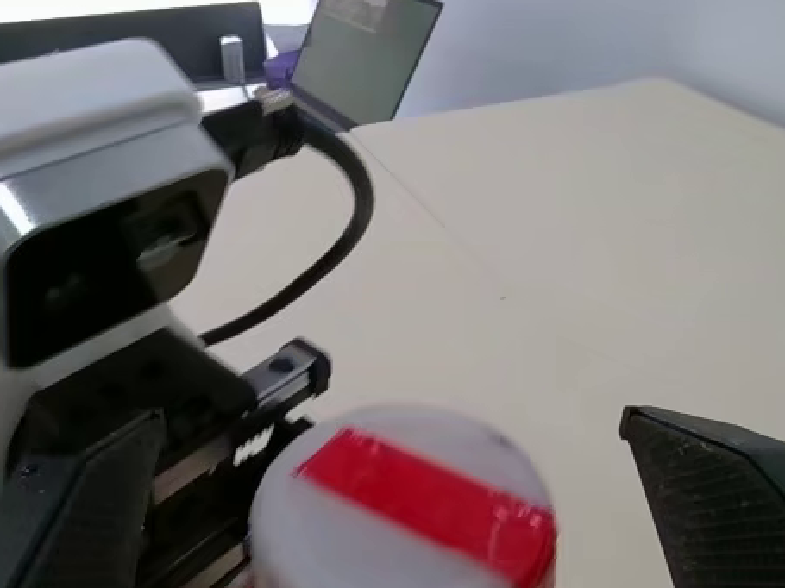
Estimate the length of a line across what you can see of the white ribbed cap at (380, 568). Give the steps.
Real size ≈ 3.3 cm
Edges: (255, 559), (502, 578)
Apparent size = sqrt((502 - 255)^2 + (578 - 559)^2) = 248 px
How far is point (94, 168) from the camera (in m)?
0.10
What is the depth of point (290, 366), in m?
0.15
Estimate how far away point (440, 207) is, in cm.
55.1
